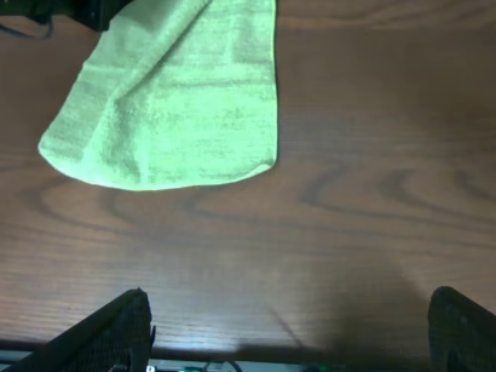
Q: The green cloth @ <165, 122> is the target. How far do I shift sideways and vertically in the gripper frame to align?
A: Left: 14.8cm and down: 7.0cm.
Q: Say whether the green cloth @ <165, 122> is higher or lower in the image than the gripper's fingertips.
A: Higher.
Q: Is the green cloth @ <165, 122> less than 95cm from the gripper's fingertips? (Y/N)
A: Y.
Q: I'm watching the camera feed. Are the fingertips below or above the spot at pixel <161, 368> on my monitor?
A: Above.
